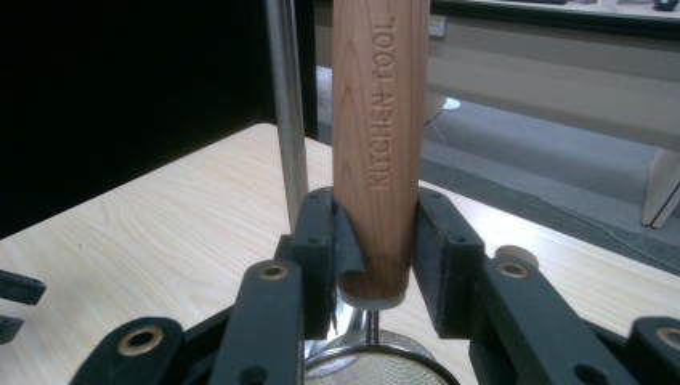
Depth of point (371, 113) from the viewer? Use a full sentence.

In this image, the depth of point (371, 113) is roughly 86 millimeters.

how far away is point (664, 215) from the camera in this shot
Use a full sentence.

Point (664, 215) sits 1398 millimeters from the camera.

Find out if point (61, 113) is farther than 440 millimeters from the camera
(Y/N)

Y

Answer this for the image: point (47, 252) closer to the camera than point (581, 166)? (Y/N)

Y

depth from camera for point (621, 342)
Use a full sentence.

The z-distance from the camera to point (621, 342) is 62 millimeters.

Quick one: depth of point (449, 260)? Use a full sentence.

The depth of point (449, 260) is 75 millimeters.

